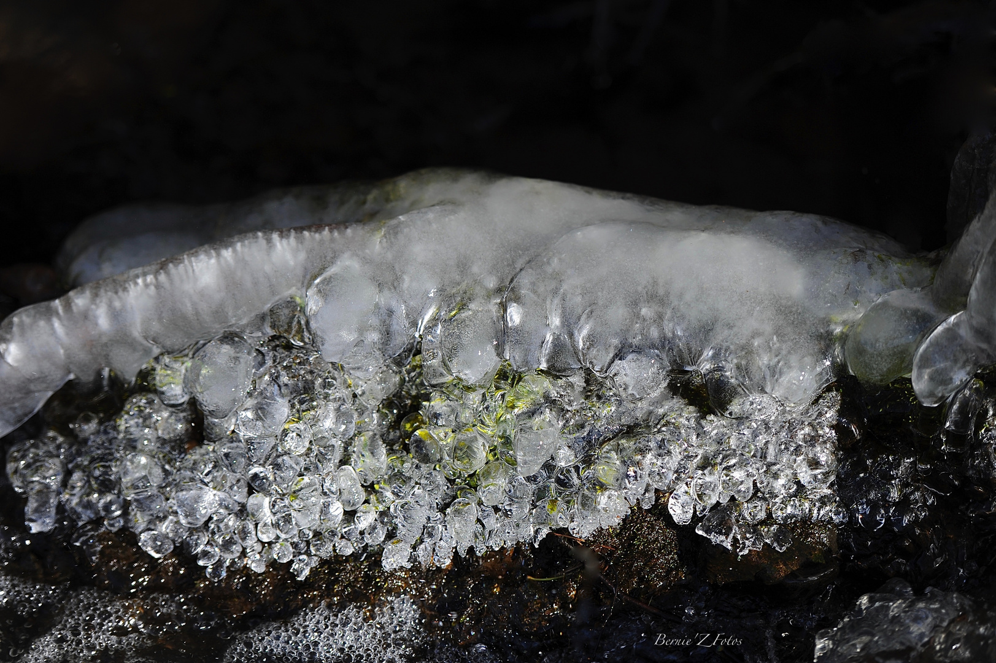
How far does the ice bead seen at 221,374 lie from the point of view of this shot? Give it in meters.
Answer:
0.297 m
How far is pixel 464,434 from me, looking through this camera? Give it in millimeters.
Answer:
297 mm
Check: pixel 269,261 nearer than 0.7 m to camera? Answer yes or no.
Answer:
Yes
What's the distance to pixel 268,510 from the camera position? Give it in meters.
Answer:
0.303 m
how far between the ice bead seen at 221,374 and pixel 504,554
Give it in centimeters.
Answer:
11.1 cm
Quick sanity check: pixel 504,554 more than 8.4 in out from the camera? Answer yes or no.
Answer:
Yes
